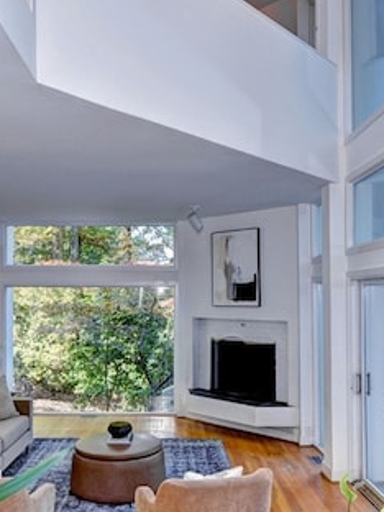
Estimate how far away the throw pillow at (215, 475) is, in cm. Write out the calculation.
Edges: (182, 477), (243, 471)
True span ≈ 33.0 cm
Span in the image = sqrt((243 - 182)^2 + (477 - 471)^2) = 61 px
Focal length ≈ 500 px
Distance = focal length * true span / span in the image = 500 * 33.0 / 61 = 270.5 cm
